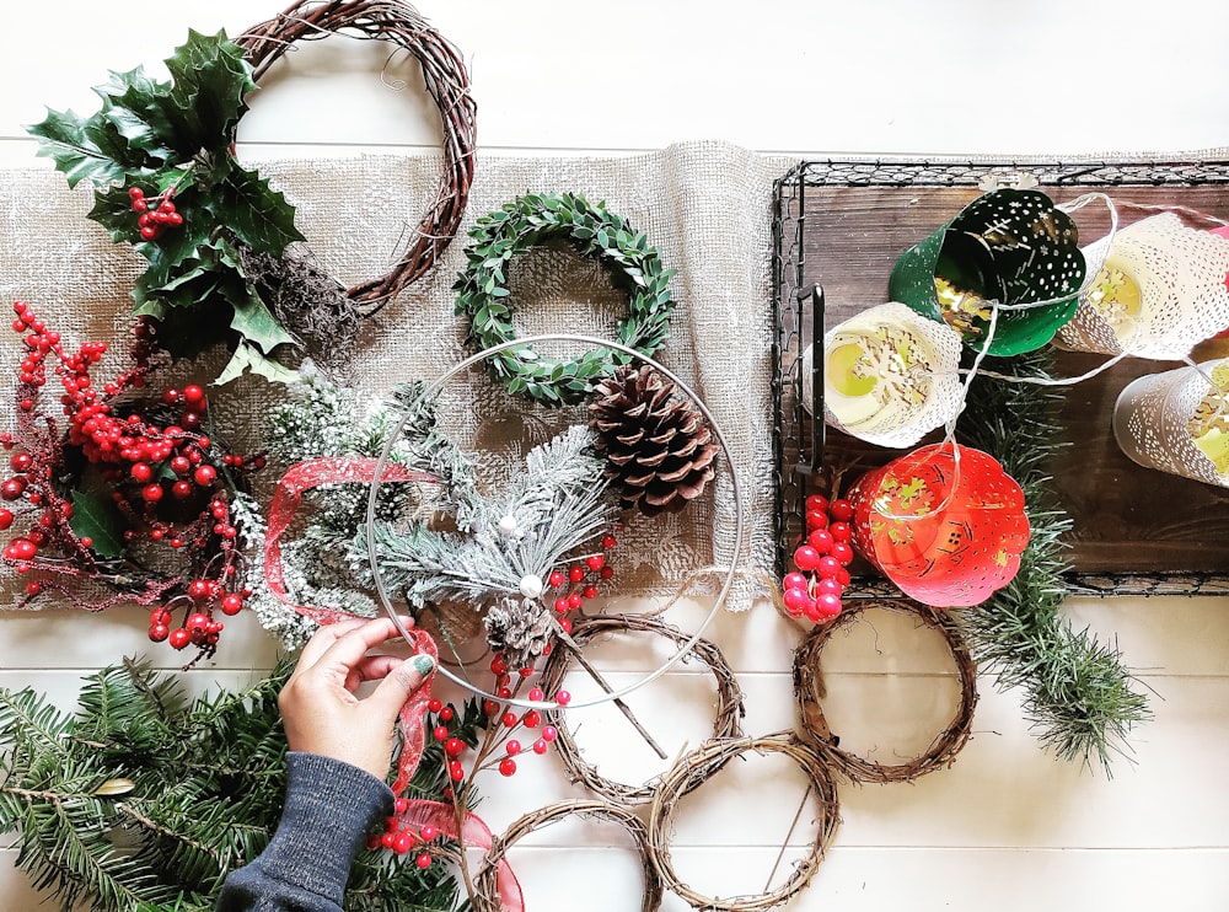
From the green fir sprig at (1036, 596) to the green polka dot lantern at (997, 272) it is 0.247m.
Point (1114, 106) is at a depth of 0.827m.
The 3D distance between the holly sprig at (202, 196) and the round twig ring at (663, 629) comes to 0.468m.
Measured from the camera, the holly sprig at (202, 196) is 0.709m away.
